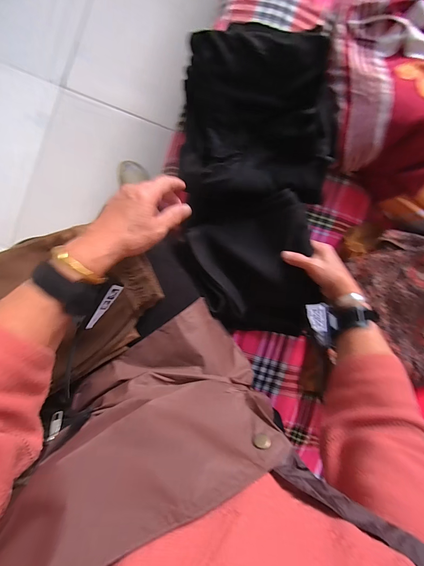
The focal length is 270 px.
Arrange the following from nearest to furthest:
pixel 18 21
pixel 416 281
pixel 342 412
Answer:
pixel 342 412, pixel 416 281, pixel 18 21

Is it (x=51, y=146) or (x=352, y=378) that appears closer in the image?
(x=352, y=378)

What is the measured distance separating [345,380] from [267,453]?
19.0cm

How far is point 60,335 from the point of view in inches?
11.18

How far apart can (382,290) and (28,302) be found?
556 mm

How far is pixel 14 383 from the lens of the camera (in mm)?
244

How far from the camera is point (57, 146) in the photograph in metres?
0.925

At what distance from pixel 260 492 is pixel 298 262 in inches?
13.28

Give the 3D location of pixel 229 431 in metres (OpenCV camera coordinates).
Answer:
(0.017, 0.144, 0.262)

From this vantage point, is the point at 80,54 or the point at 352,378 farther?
the point at 80,54

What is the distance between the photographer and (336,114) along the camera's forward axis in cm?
45.0

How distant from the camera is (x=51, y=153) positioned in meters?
0.926

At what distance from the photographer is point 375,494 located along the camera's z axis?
0.247m

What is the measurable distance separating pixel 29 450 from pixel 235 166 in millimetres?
448

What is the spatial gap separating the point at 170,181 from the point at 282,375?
42.3 cm

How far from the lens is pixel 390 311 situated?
52.7 centimetres

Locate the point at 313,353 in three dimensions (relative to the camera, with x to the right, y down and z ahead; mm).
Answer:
(211, 146, 562)

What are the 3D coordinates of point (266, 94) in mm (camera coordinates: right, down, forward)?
(83, -289, 417)

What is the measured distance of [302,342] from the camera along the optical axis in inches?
21.47

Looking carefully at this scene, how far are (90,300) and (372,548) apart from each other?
0.314 m

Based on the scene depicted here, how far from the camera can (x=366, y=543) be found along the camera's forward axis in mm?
189

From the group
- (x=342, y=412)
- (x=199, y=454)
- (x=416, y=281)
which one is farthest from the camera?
(x=416, y=281)
